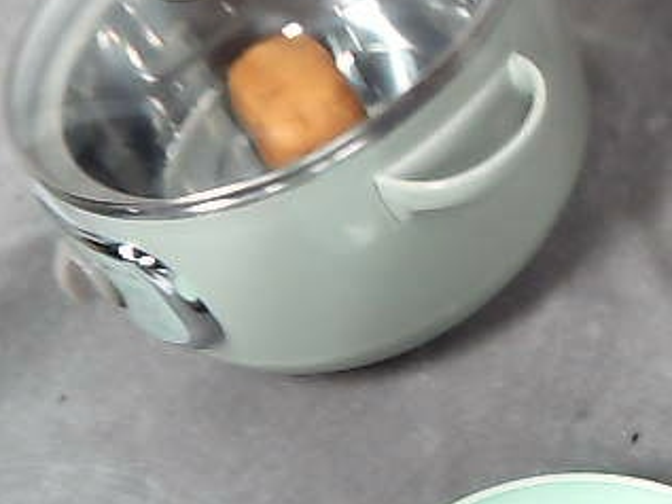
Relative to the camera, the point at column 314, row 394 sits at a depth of 45 centimeters.
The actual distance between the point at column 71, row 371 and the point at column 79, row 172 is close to 15 centimeters.
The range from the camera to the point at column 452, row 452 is 40 centimeters.
